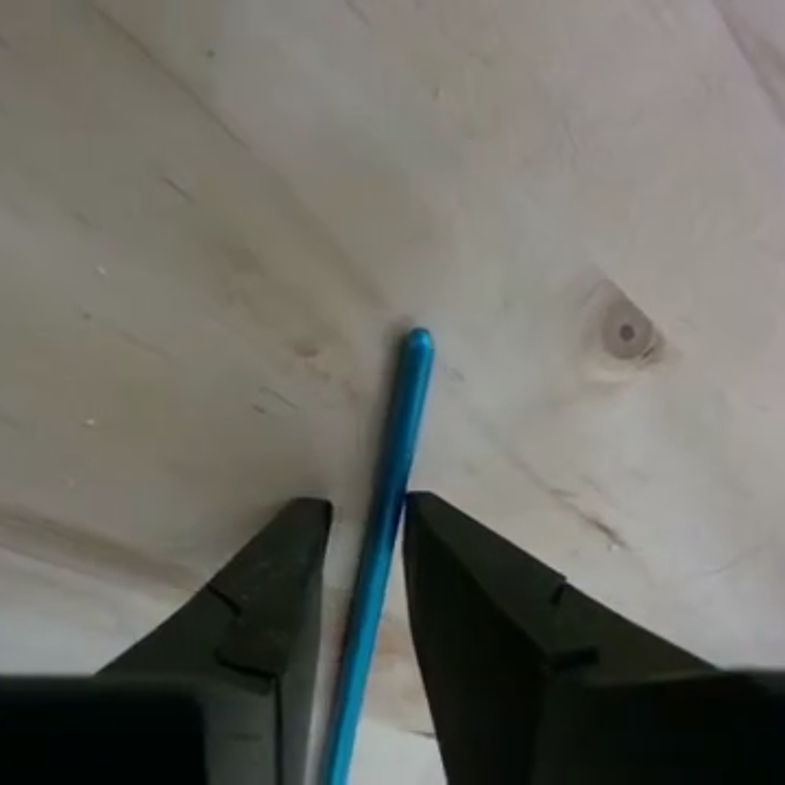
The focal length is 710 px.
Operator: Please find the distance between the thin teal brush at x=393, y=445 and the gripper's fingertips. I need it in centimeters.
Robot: about 1.3 centimeters
